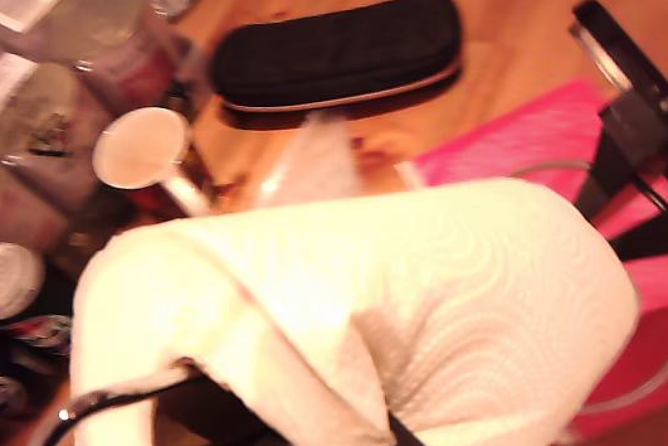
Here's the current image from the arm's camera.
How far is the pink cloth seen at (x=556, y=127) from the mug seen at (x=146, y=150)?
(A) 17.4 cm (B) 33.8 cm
(B) 33.8 cm
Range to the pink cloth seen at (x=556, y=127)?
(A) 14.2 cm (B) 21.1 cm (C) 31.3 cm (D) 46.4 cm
(D) 46.4 cm
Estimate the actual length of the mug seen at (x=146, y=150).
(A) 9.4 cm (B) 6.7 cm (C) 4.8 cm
(A) 9.4 cm
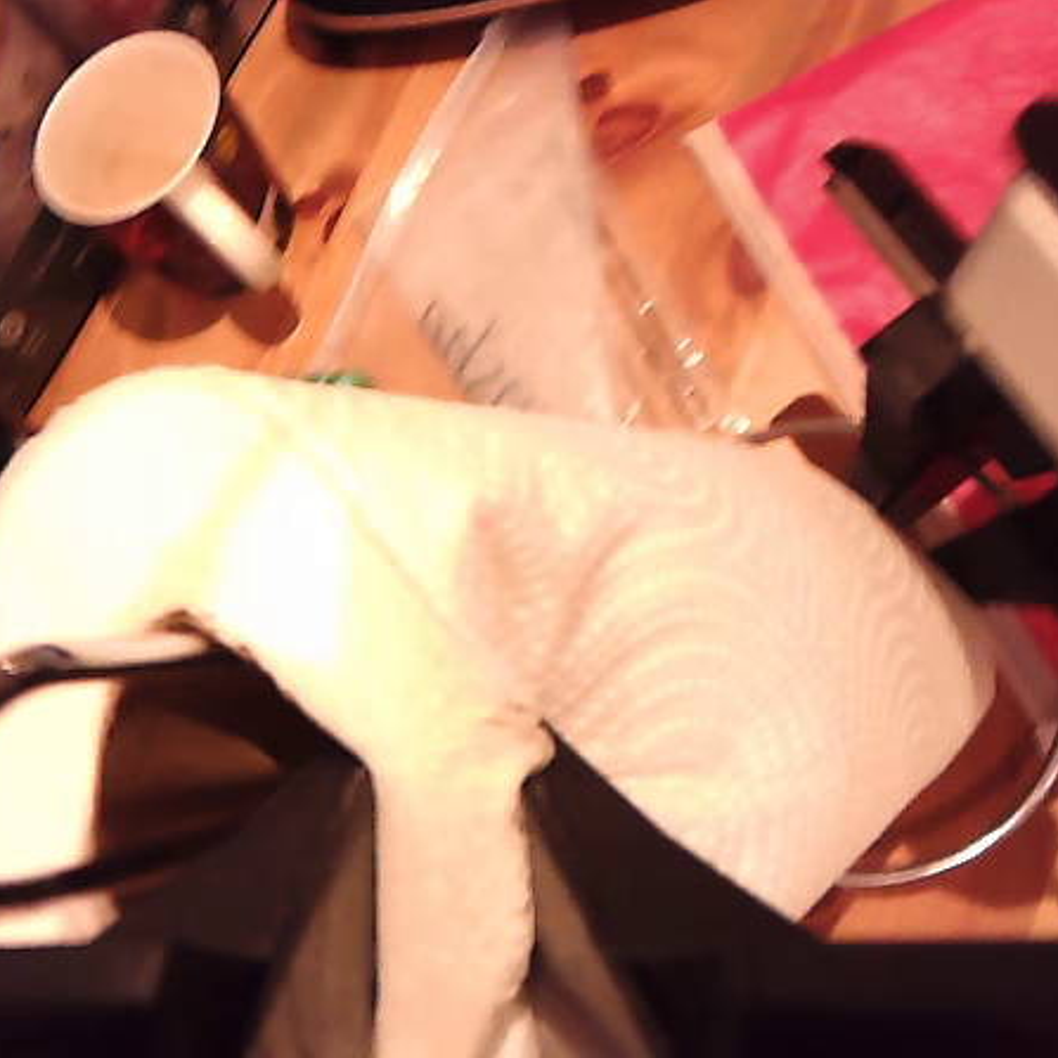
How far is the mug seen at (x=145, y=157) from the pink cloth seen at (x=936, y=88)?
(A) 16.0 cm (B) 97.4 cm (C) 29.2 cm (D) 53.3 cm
(C) 29.2 cm
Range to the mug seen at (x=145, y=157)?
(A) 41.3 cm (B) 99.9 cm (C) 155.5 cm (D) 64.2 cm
(A) 41.3 cm
